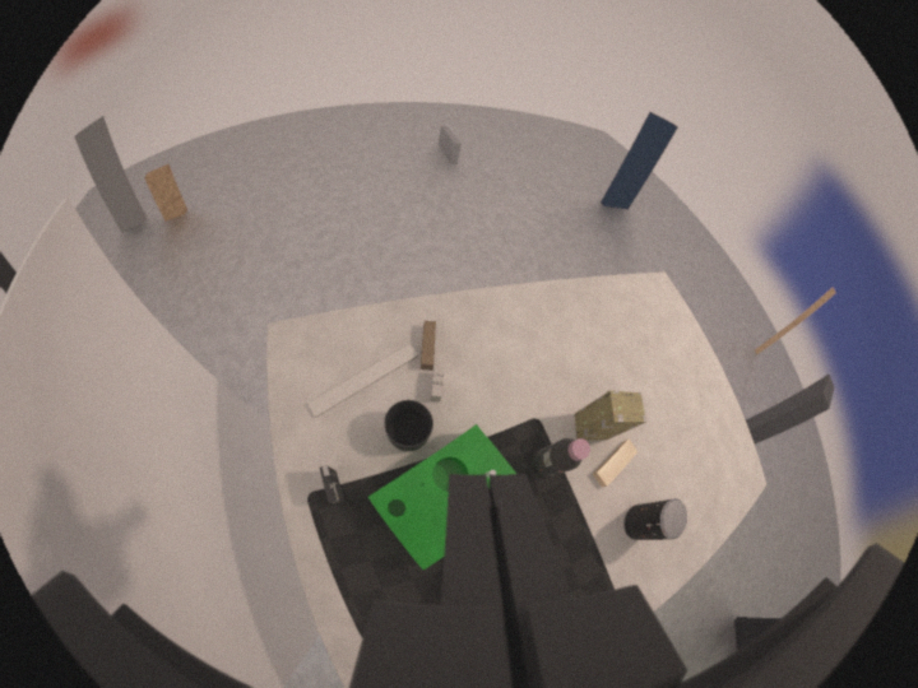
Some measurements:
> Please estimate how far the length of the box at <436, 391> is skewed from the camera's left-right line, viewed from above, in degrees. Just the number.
86
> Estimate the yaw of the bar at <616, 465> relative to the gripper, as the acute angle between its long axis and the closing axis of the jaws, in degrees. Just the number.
35
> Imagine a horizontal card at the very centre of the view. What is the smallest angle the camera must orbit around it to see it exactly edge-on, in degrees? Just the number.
59
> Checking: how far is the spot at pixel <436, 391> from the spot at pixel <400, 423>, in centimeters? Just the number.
8
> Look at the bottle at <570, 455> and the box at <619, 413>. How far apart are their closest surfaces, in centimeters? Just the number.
6
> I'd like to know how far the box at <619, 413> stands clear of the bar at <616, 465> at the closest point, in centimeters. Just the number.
3
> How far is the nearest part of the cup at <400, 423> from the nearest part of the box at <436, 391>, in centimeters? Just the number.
3
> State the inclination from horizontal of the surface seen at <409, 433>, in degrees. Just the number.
0
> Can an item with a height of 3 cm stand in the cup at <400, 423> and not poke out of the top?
yes
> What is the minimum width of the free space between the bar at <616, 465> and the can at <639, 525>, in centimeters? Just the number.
8
